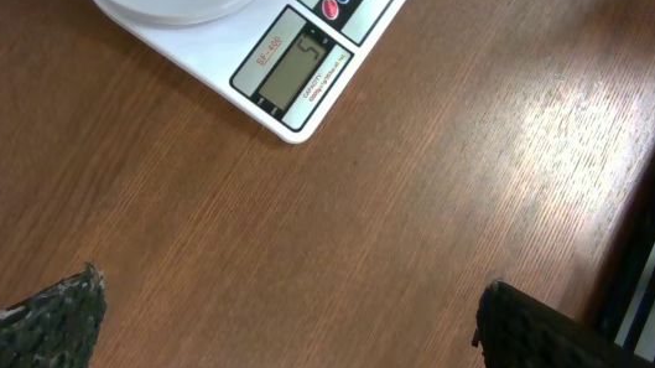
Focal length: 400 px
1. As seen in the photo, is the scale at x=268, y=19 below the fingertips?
no
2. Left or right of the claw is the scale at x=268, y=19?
left
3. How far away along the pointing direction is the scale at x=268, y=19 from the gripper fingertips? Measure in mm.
206 millimeters
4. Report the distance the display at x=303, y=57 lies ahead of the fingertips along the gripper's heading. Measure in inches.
7.7 inches
